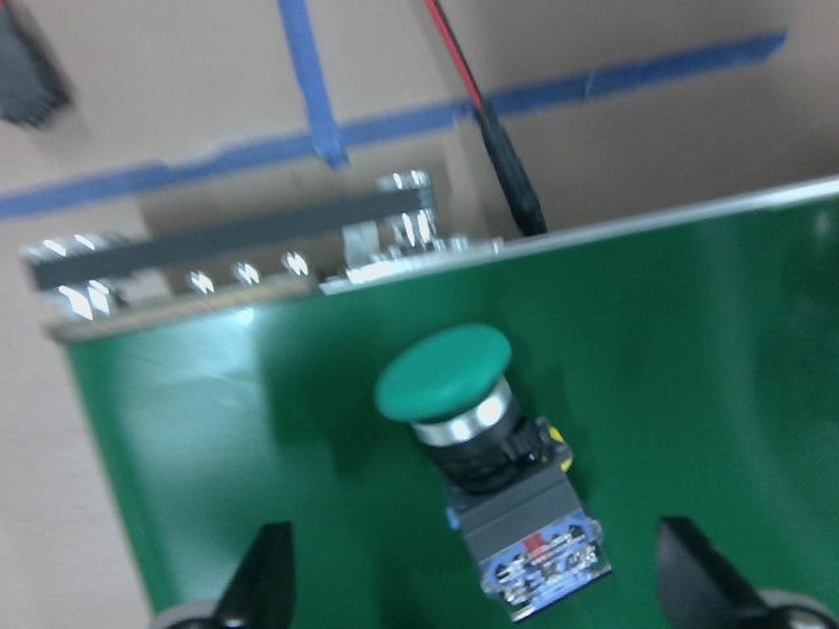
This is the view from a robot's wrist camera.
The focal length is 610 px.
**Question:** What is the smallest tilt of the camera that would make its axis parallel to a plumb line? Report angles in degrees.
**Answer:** Roughly 12 deg.

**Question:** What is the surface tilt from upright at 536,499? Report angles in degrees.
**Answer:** Roughly 85 deg.

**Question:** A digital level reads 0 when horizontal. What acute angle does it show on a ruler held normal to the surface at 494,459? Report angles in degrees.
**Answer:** Roughly 83 deg.

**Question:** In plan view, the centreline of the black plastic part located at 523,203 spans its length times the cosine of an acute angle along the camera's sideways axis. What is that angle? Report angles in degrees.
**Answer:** Roughly 64 deg.

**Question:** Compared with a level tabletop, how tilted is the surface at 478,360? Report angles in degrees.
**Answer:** Roughly 32 deg.

